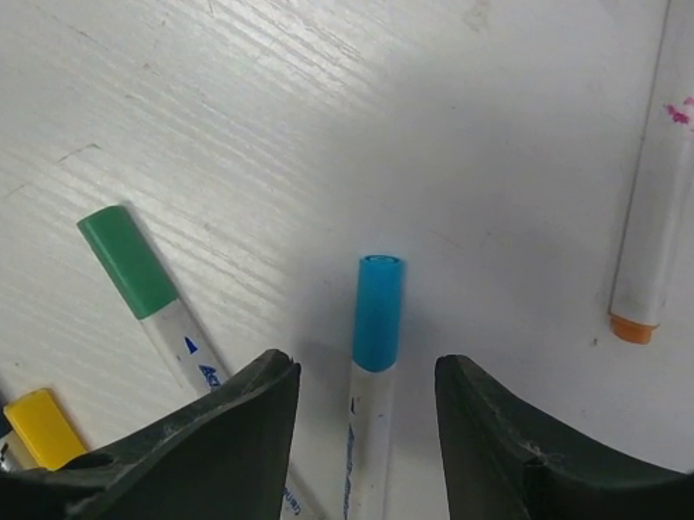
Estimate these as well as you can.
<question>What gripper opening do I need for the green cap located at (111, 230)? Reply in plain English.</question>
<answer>About 1.3 cm.</answer>
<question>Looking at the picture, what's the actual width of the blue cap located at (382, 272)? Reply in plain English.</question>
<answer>I'd say 1.2 cm.</answer>
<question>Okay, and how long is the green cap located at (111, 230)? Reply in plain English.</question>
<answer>It's about 3.1 cm long.</answer>
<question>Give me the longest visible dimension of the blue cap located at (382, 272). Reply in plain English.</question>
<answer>Maybe 3.3 cm.</answer>
